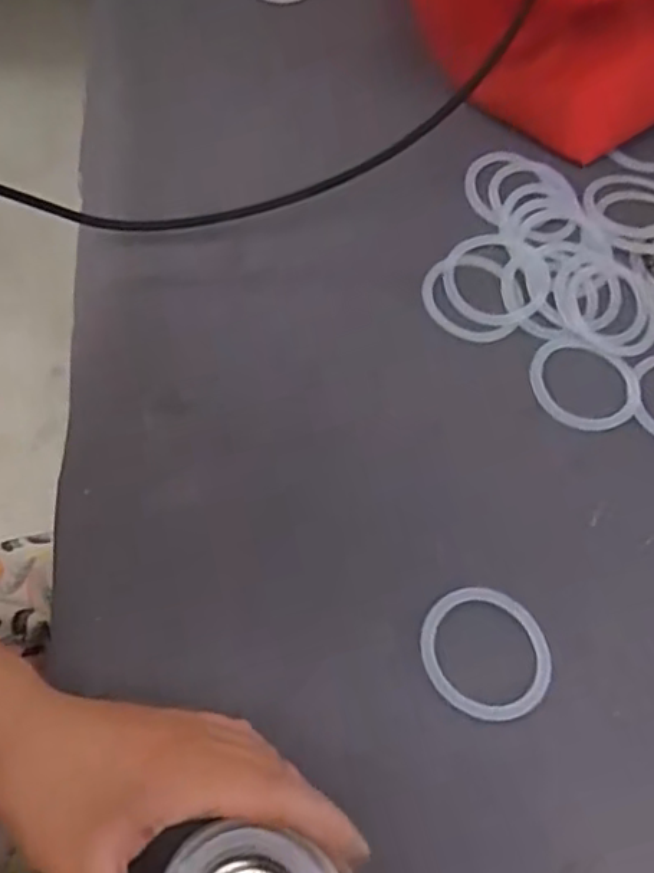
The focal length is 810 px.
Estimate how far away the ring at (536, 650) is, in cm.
37.2
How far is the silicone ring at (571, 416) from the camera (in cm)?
44.5
